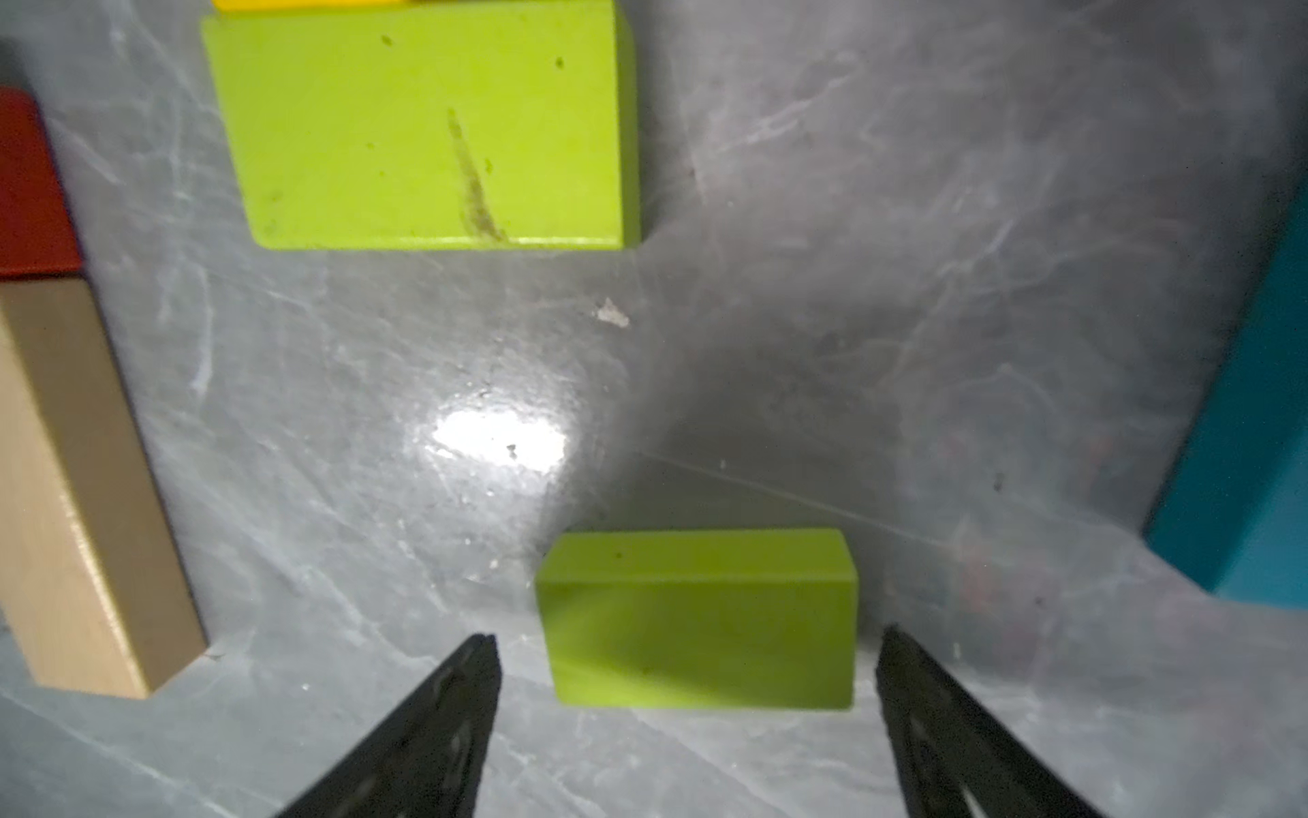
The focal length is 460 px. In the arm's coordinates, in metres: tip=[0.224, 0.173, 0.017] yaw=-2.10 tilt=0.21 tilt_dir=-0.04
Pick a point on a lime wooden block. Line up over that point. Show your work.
Lime wooden block: at (683, 617)
Where the gripper would land: (670, 662)
Gap right in the image: about 0.002 m
Gap up in the image: about 0.016 m
Image right, in the arm's axes = (cos(yaw), sin(yaw)) = (cos(-2.10), sin(-2.10)) = (-0.505, -0.863)
Image up, in the arm's axes = (-sin(yaw), cos(yaw)) = (0.863, -0.505)
Move = gap right * image right + gap up * image up = 0.002 * (-0.505, -0.863) + 0.016 * (0.863, -0.505) = (0.013, -0.010) m
New position = tip + move = (0.224, 0.173) + (0.013, -0.010) = (0.237, 0.163) m
Length of the move = sqrt(0.013^2 + (-0.010)^2) = 0.016 m
Lined up already (within 0.02 m)? 0.016 < 0.02, so yes
